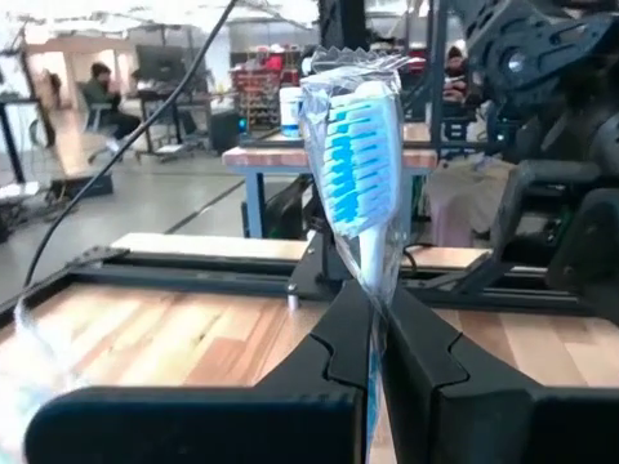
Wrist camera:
1. What's the depth of the person @ (101, 88) in this frame (meters)?
4.44m
2. If I'm looking through this camera, how far away is the spot at pixel (511, 81) (meters)?
0.26m
3. Where along the depth axis is the spot at pixel (62, 44), counting from the camera (meters)?
4.16m
4. Tell me the distance from the viewpoint to the spot at pixel (107, 281). Report lengths in meters.
0.56m
